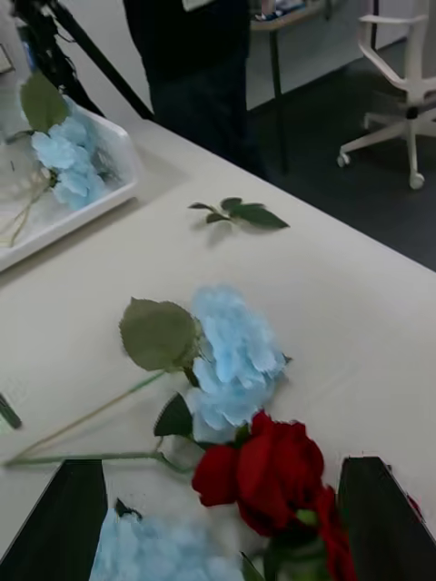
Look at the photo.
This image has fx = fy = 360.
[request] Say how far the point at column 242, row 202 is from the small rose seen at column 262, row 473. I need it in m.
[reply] That's roughly 0.443 metres.
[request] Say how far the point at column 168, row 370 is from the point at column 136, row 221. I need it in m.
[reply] That's roughly 0.320 metres.
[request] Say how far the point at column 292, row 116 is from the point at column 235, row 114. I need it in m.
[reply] That's roughly 1.673 metres.
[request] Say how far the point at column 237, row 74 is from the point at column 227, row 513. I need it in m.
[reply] That's roughly 1.013 metres.
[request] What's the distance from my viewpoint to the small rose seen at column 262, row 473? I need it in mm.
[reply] It's roughly 248 millimetres from the lens.
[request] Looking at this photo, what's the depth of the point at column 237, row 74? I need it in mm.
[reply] Roughly 952 millimetres from the viewpoint.
